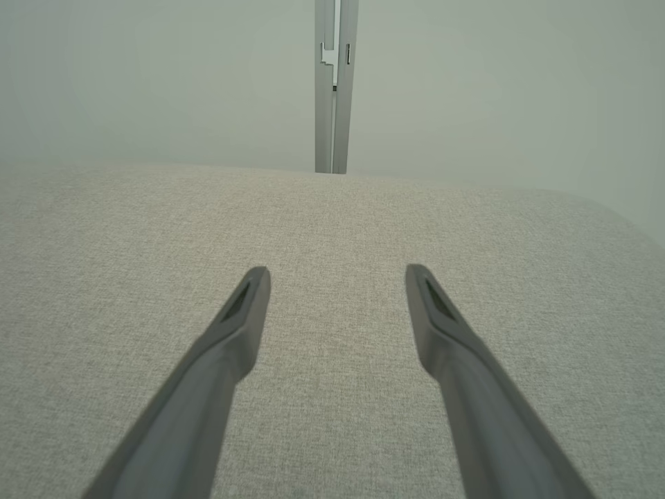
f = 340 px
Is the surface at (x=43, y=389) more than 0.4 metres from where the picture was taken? No
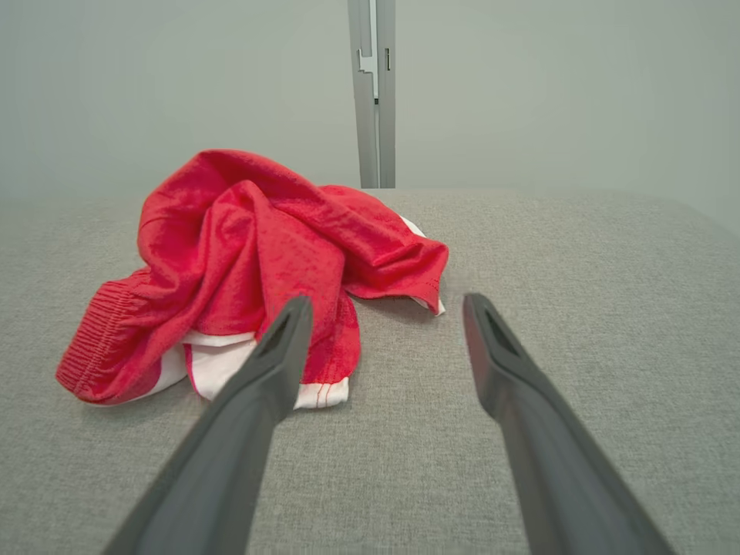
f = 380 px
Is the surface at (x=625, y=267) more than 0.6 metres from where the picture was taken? No
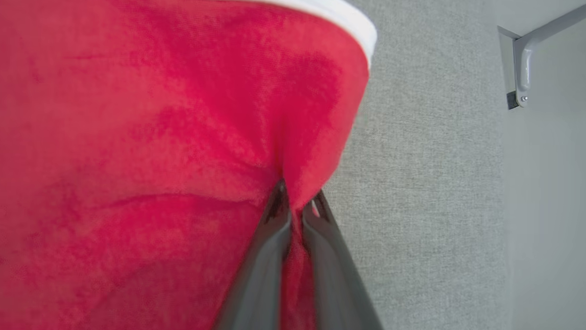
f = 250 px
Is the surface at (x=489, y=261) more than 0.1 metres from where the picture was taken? Yes
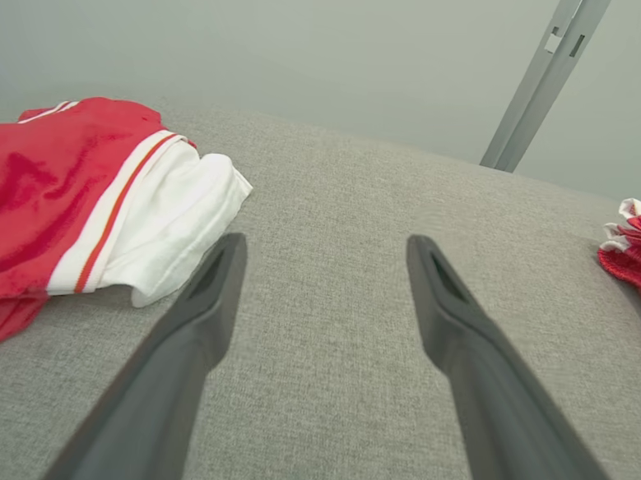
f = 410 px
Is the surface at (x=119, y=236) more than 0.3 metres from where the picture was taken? No
